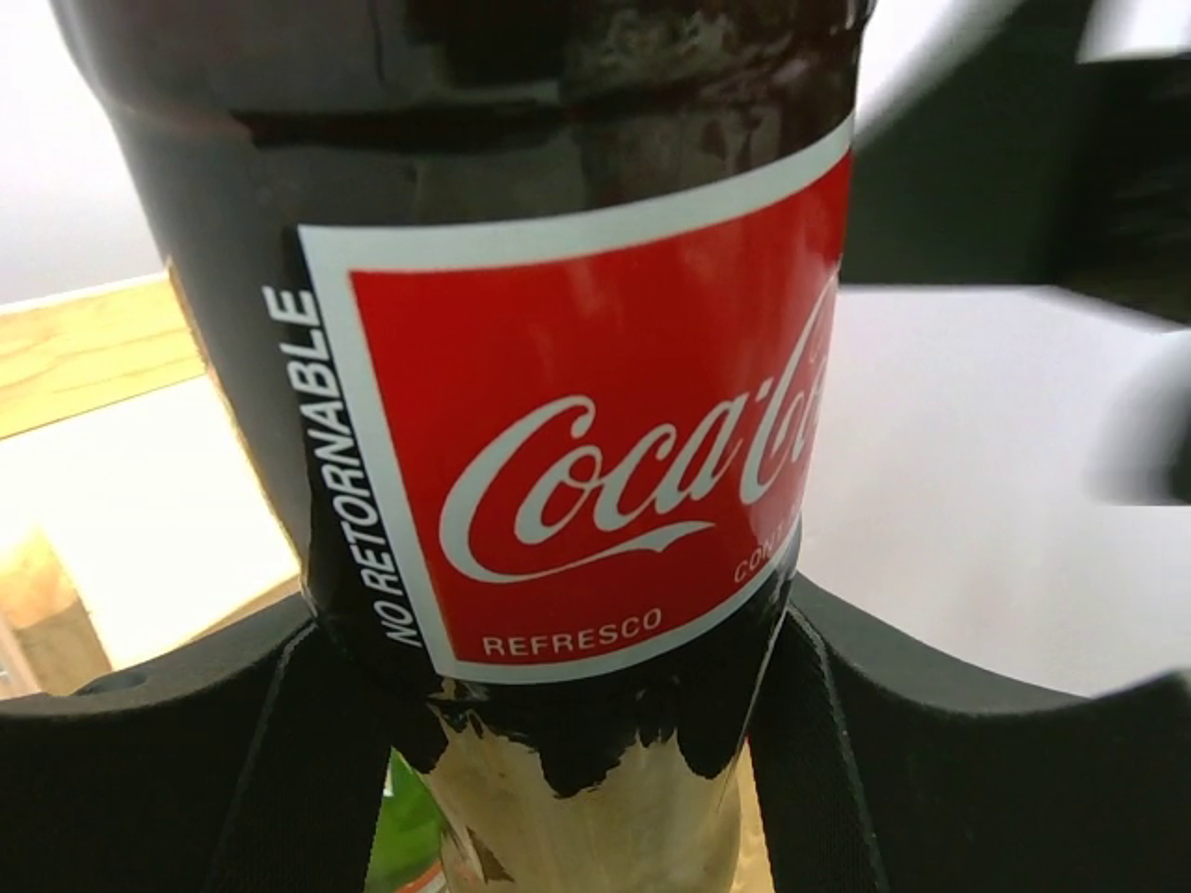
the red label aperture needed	45mm
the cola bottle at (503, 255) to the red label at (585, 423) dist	15mm
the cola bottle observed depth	50mm
